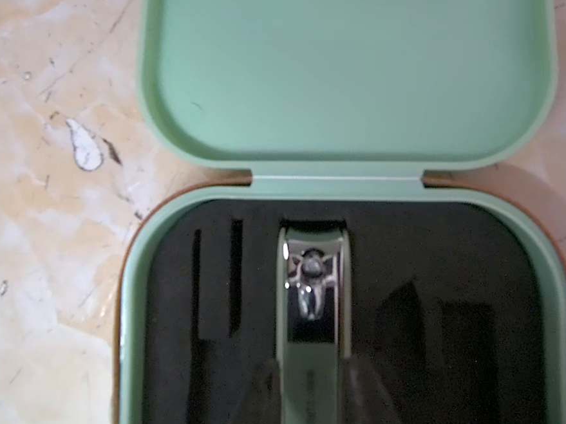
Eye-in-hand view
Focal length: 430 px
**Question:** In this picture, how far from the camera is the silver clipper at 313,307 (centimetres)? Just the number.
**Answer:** 11.5

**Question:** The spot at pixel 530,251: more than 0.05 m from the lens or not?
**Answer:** Yes

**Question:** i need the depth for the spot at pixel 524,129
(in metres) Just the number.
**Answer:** 0.108

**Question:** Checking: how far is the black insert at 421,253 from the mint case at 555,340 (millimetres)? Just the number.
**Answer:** 39

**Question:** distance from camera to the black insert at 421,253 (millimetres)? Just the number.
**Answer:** 114

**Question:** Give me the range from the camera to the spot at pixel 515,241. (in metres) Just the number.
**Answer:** 0.112

